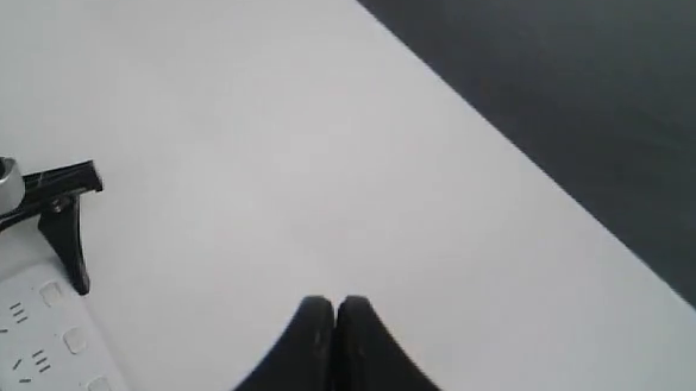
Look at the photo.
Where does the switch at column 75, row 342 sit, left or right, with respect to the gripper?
left
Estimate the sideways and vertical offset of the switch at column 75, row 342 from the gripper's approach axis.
0.176 metres left / 0.162 metres down
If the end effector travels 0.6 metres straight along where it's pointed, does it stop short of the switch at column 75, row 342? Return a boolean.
false
